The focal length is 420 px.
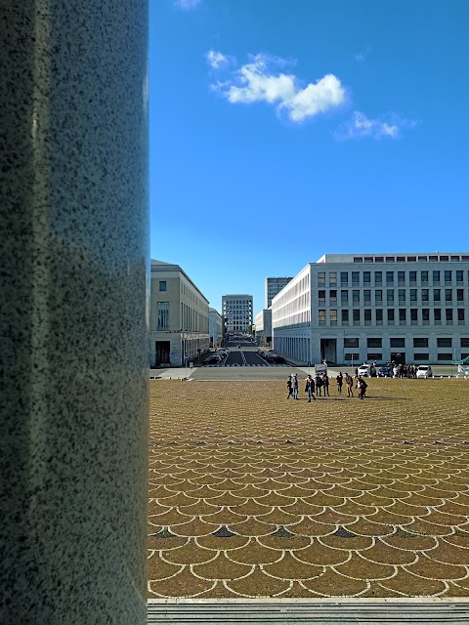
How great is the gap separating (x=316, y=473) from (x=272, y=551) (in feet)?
12.4

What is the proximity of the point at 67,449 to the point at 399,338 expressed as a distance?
2471 inches

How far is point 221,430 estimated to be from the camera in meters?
14.1

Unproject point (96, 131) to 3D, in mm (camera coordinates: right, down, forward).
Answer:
(-498, -653, 1507)

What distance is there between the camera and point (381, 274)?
59.8 metres

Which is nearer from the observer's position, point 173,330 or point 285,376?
point 285,376

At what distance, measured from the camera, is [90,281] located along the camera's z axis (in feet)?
4.70

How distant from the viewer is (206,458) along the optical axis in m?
10.3

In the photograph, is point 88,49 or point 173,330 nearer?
point 88,49

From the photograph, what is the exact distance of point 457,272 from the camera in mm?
59094

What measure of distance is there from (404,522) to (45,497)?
6.72 m

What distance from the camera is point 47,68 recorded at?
127 cm

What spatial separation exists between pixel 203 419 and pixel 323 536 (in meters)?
10.8

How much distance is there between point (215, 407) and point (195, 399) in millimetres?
3348

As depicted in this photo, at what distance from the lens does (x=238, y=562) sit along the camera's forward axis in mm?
5207

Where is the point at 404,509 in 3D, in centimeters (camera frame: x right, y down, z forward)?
(285, 331, 704)

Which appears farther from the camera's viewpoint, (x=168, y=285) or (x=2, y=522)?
(x=168, y=285)

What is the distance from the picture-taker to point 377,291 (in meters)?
59.8

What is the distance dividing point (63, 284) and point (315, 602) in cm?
446

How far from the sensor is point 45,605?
117 cm

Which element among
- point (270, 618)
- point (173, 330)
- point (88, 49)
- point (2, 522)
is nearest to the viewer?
point (2, 522)

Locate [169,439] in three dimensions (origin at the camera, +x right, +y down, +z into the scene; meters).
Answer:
(-1.95, 3.83, 12.55)

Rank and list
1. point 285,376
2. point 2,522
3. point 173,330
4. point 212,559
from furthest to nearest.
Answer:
point 173,330 → point 285,376 → point 212,559 → point 2,522
